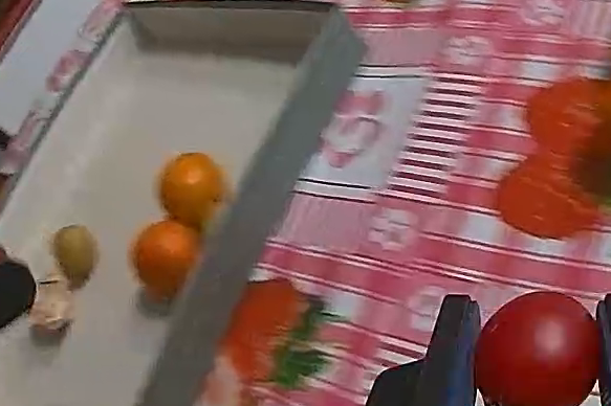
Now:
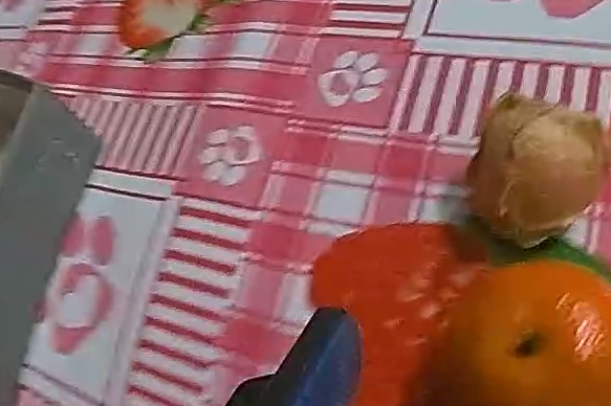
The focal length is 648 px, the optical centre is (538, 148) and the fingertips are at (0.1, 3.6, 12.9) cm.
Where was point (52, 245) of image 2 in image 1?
[332, 108]
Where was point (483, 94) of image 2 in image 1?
out of view
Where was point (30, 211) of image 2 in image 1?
[329, 80]
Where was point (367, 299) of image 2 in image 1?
[551, 114]
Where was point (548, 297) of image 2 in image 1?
out of view
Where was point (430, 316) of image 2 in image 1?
[587, 120]
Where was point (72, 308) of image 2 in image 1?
[348, 141]
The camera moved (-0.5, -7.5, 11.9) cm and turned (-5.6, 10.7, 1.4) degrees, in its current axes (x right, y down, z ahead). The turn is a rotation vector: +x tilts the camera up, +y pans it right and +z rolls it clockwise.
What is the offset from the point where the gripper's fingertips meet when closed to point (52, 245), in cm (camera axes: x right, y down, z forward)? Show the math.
Match in image 1: (332, 108)
Lens distortion: too large to triangulate
Estimated depth ≈ 15.4 cm
Right of the camera ≈ -14.7 cm
Down from the camera ≈ 2.9 cm
From the fingertips = (right, down, depth) - fingertips = (-14.7, 2.9, 15.4) - (0.1, 3.6, 12.9) = (-14.8, -0.7, 2.5) cm
Would closing now pinch that exact spot? no
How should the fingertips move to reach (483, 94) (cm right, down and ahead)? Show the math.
Match in image 1: out of view, so can't triangulate
Estimated depth ≈ 16.5 cm
Right of the camera = (x - centre x) * depth / focal length = (483 - 538) * 16.5 / 648 = -1.4 cm
Down from the camera = (y - centre y) * depth / focal length = (94 - 148) * 16.5 / 648 = -1.4 cm
From the fingertips = (right, down, depth) - fingertips = (-1.4, -1.4, 16.5) - (0.1, 3.6, 12.9) = (-1.5, -5.0, 3.6) cm
Would closing now pinch that exact spot? no
